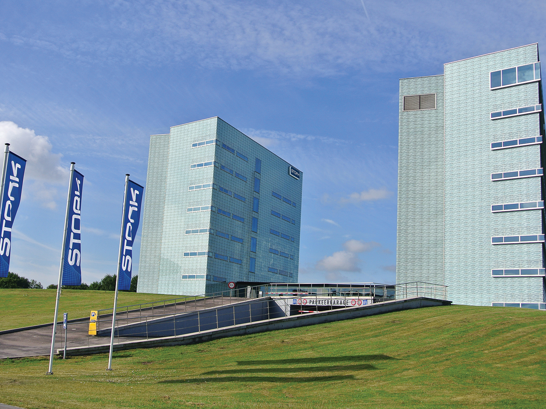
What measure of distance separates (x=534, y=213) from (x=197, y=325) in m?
32.3

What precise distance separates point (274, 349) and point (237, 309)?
47.0 ft

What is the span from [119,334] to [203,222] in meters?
37.5

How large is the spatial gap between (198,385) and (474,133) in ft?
136

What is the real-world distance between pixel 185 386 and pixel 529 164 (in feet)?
134

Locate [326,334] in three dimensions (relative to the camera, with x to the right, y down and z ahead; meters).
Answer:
(2.95, 7.23, 26.85)

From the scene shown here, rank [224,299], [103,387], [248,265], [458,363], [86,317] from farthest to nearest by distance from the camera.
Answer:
[248,265] → [224,299] → [86,317] → [458,363] → [103,387]

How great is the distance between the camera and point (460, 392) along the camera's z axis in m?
14.9

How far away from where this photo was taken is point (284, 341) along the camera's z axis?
2587 cm

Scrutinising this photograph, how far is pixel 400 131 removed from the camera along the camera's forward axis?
5414 cm

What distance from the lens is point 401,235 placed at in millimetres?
52358

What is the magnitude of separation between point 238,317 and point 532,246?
27.6m

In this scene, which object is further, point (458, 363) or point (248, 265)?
point (248, 265)

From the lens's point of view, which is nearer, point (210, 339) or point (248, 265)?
point (210, 339)

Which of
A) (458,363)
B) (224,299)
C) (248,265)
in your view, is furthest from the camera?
(248,265)

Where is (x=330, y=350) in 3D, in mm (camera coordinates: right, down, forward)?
(2727, 6905, 22799)

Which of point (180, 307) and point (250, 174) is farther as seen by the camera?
point (250, 174)

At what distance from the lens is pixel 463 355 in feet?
66.4

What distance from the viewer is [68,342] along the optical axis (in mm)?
27345

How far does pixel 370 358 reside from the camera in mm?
20597

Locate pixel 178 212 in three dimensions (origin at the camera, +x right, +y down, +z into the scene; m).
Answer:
(-13.65, 1.12, 69.47)

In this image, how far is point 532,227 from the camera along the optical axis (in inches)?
1754

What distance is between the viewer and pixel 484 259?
1811 inches
